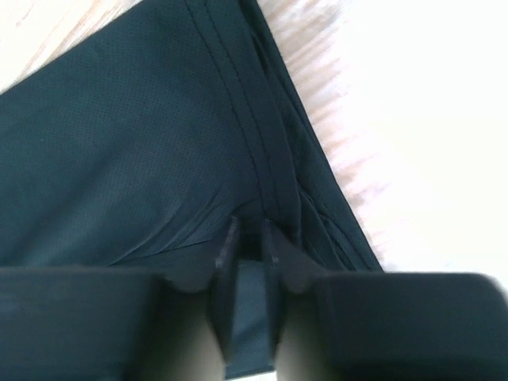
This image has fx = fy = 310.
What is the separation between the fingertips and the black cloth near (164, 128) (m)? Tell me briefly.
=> Right now, the black cloth near (164, 128) is 0.06 meters from the gripper tips.
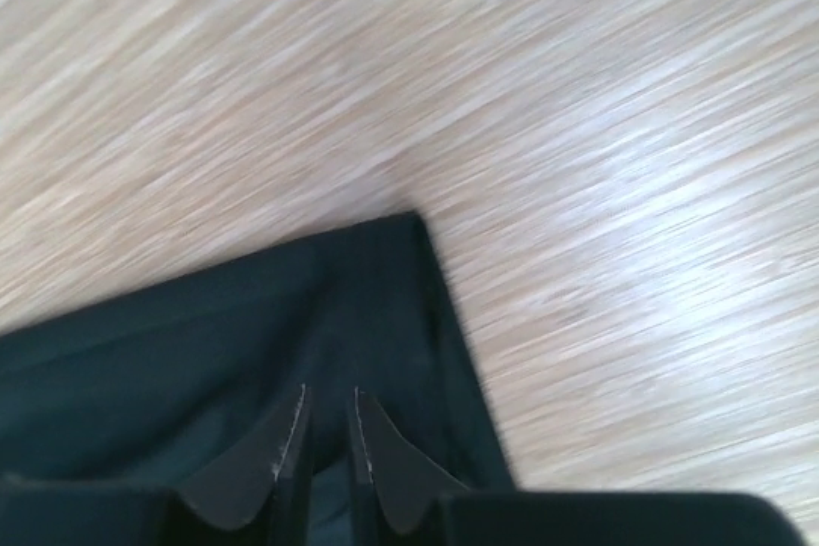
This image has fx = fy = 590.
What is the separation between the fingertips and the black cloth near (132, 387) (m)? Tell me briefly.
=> Right now, the black cloth near (132, 387) is 0.11 meters from the gripper tips.
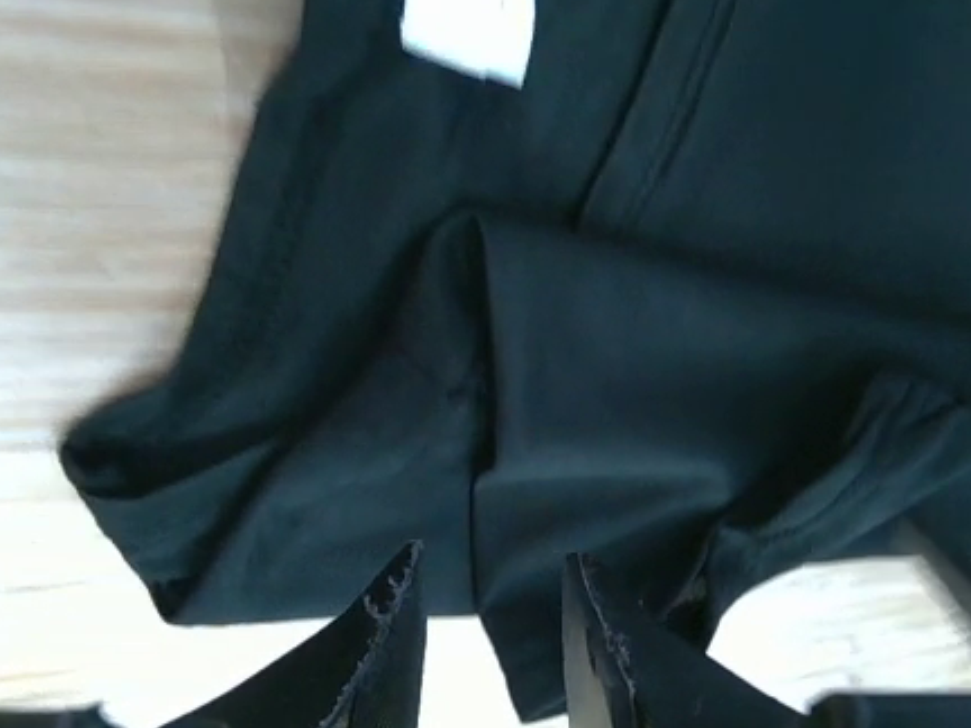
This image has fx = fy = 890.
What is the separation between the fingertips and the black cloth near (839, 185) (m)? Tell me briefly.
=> Right now, the black cloth near (839, 185) is 0.11 meters from the gripper tips.
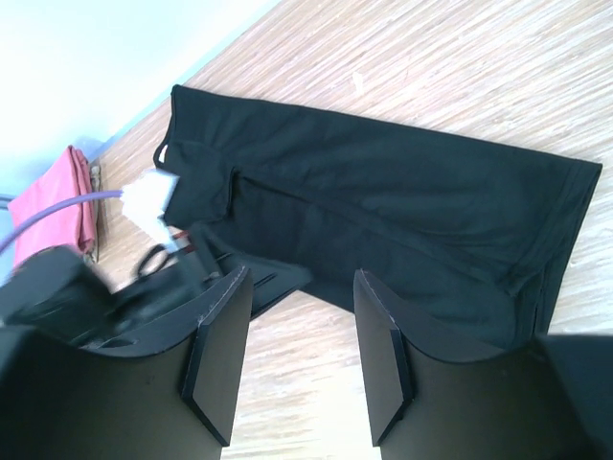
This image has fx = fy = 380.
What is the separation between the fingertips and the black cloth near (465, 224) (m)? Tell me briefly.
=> Right now, the black cloth near (465, 224) is 0.26 meters from the gripper tips.
